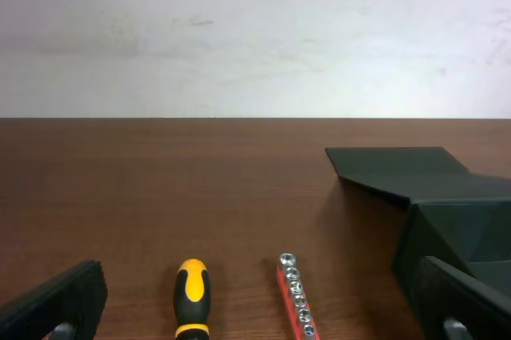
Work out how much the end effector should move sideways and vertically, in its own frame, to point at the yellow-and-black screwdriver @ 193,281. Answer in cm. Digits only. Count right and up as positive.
-5.6, -13.3
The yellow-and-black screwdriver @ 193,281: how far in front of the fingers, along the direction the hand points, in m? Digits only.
0.124
